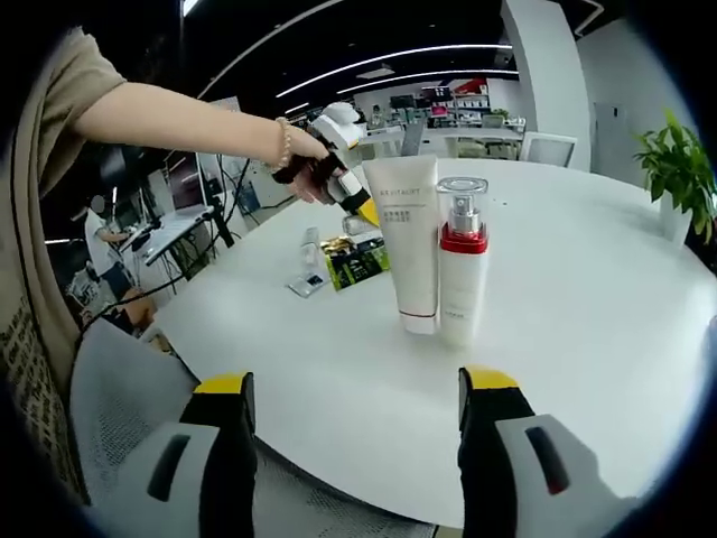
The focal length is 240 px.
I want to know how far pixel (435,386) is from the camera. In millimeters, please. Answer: 197 millimeters
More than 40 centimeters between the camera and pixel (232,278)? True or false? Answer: True
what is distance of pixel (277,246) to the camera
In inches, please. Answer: 21.7 inches
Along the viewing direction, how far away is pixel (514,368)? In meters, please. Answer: 0.181 meters
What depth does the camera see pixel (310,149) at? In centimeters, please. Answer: 27.9 centimeters
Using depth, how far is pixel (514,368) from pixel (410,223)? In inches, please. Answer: 7.0 inches
